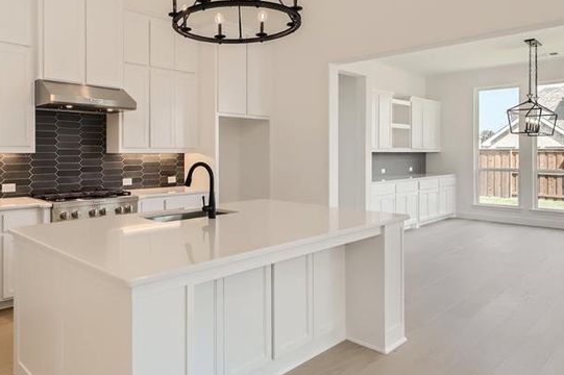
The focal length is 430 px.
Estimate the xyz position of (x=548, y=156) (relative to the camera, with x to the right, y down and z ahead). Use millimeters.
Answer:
(4602, -584, 8362)

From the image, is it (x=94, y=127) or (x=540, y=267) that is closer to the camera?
(x=94, y=127)

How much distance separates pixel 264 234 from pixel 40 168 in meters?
2.86

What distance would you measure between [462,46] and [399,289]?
5.04 m

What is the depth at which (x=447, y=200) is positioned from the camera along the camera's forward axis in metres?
8.88

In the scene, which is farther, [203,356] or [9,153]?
[9,153]

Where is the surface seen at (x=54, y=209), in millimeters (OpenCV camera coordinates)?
(-1914, 192, 3349)

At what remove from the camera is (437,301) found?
4.03 metres

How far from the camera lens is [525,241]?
6930mm

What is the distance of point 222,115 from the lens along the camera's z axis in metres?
4.96

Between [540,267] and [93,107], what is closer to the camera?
[93,107]

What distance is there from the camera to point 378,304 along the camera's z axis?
2.97 meters

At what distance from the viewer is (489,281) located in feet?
15.5

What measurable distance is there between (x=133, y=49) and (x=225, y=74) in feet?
3.62

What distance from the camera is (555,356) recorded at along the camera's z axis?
3.08 metres

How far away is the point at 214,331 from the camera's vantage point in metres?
2.17

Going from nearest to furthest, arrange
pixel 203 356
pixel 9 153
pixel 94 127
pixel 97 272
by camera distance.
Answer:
pixel 97 272
pixel 203 356
pixel 9 153
pixel 94 127

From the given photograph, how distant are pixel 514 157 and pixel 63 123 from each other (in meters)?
7.94

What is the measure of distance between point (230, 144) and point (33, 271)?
418 centimetres

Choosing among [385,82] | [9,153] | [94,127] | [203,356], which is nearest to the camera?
[203,356]

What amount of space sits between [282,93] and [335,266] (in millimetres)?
3139

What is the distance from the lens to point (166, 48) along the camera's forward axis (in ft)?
15.2

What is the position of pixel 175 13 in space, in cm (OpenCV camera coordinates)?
(-62, -101, 234)
